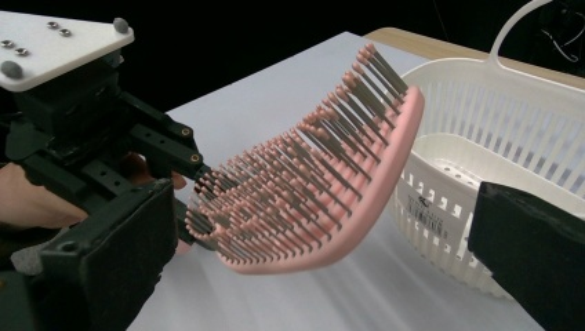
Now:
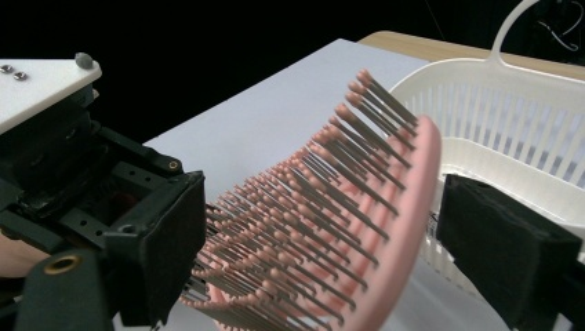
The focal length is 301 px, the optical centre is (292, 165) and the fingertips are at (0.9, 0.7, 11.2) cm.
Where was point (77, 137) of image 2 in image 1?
[105, 95]
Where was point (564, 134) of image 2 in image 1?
[550, 137]
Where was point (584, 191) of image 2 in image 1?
[575, 196]
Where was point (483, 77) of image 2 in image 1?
[480, 78]
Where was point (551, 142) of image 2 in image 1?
[538, 144]
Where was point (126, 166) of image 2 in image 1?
[142, 128]
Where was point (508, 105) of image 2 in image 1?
[501, 106]
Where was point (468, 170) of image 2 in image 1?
[459, 165]
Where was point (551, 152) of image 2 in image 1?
[546, 157]
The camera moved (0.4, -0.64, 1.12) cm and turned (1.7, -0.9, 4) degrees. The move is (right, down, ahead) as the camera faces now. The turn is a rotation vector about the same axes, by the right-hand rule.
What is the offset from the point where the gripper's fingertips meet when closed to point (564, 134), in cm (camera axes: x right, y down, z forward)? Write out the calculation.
Same point in image 1: (550, 137)
Lens distortion: small
With the camera's turn undone = (550, 137) rotated by (-1.7, 0.9, -4) degrees = (555, 127)
Disparity in x = 555 − 564 = -9 px, too small to triangulate
Depth by eye ≈ 18.8 cm
Right of the camera ≈ 17.2 cm
Down from the camera ≈ -1.9 cm
From the fingertips = (right, down, depth) − fingertips = (17.2, -1.9, 18.8) − (0.9, 0.7, 11.2) = (16.3, -2.6, 7.6) cm
Between the fingers? no
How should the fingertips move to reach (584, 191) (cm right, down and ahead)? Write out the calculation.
Same point in image 1: (575, 196)
Lens distortion: small, but the shift is too small to rely on once the turn is undone
Depth by eye ≈ 19.5 cm
Right of the camera ≈ 19.1 cm
Down from the camera ≈ 1.7 cm
From the fingertips = (right, down, depth) − fingertips = (19.1, 1.7, 19.5) − (0.9, 0.7, 11.2) = (18.2, 1.0, 8.3) cm
Between the fingers? no
